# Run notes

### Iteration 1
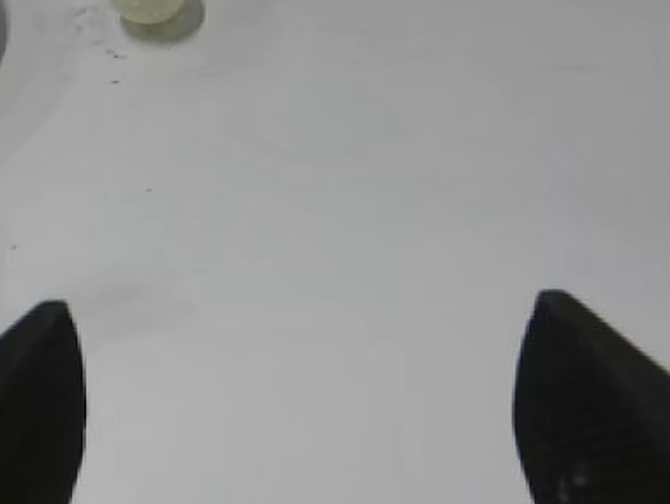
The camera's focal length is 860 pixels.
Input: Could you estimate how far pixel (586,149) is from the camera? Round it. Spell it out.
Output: Forty-two centimetres
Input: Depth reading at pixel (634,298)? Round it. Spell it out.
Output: Thirty-eight centimetres
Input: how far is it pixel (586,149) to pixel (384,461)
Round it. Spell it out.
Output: Eighteen centimetres

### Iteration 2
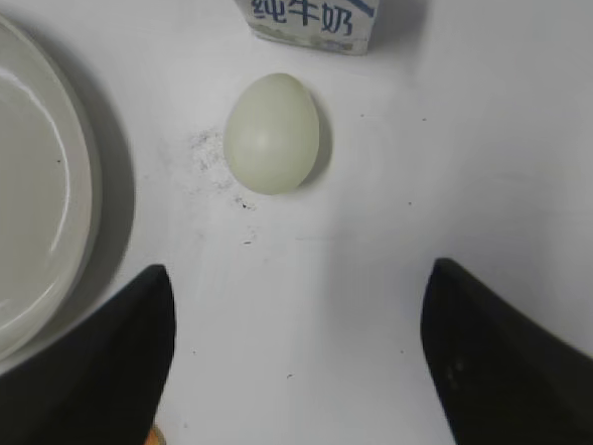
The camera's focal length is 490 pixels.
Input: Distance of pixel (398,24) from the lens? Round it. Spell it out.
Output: Twenty-three centimetres
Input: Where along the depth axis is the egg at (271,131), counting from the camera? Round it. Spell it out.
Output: Twenty-two centimetres
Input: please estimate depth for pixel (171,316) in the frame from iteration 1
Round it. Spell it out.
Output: Thirty-seven centimetres

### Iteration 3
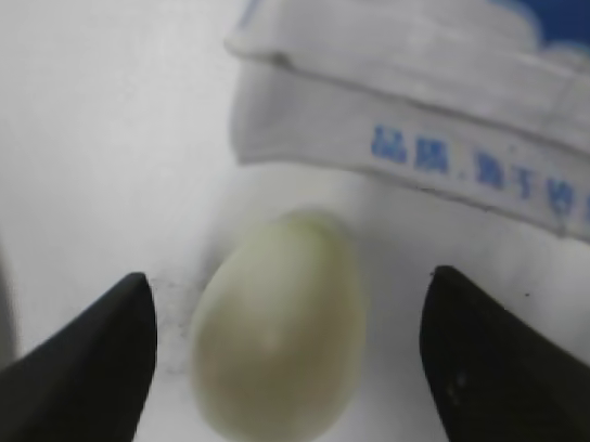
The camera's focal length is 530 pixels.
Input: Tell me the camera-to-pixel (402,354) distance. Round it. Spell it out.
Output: Sixteen centimetres
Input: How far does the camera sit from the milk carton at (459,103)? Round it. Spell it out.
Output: Fourteen centimetres
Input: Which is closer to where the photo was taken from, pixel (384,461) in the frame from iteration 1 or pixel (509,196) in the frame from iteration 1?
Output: Pixel (384,461) in the frame from iteration 1
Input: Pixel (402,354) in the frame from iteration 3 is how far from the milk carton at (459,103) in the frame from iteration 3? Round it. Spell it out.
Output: Seven centimetres
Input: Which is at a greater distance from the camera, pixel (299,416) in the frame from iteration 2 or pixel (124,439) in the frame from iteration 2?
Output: Pixel (299,416) in the frame from iteration 2
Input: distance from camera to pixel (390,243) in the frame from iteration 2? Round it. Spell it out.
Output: Twenty-five centimetres
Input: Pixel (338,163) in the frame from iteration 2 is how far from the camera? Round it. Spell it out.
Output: Twenty-five centimetres
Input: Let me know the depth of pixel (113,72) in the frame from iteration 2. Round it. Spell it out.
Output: Twenty-six centimetres
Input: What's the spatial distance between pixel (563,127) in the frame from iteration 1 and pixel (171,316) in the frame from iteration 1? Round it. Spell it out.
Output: Twenty-one centimetres
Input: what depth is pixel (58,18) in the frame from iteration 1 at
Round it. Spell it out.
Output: Forty-seven centimetres
